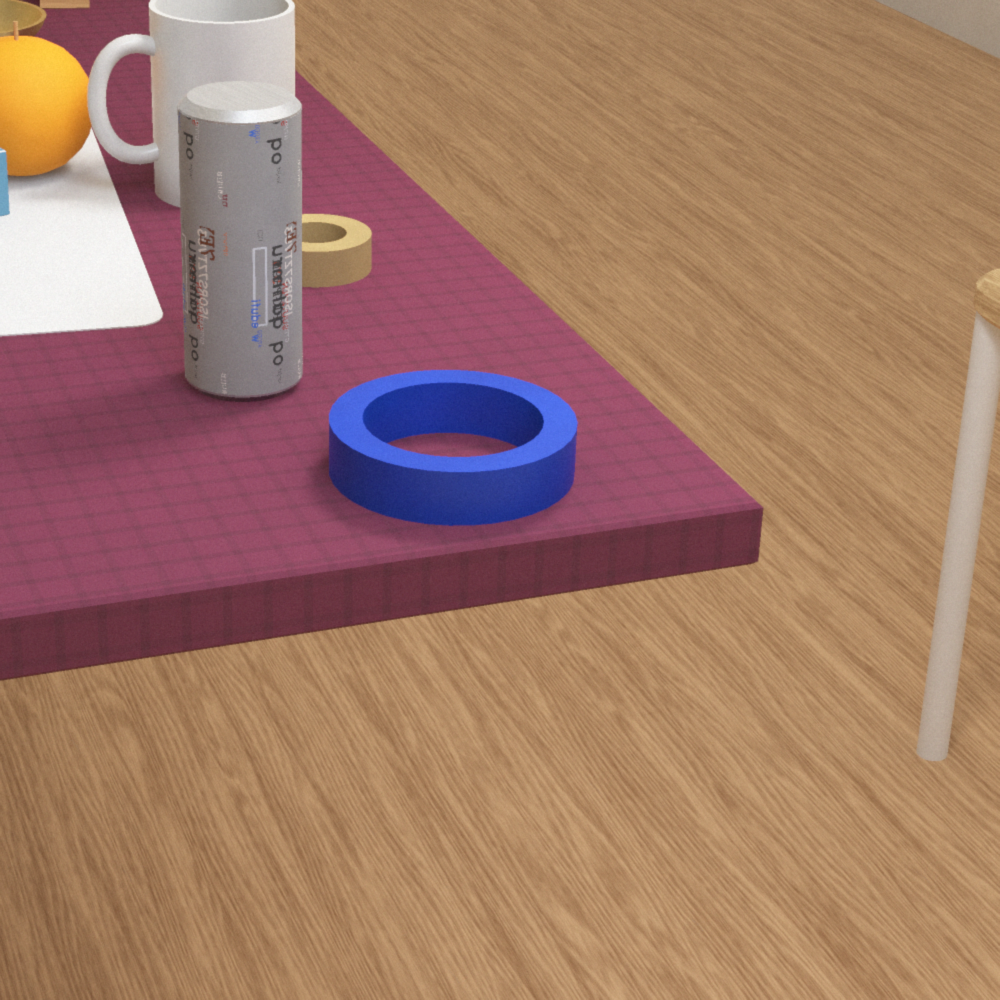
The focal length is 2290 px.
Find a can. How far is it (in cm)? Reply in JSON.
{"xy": [241, 239], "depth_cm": 98.6}
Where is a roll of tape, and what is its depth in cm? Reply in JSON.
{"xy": [452, 479], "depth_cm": 91.3}
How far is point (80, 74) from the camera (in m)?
1.275
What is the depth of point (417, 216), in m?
1.257
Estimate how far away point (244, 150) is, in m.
0.969
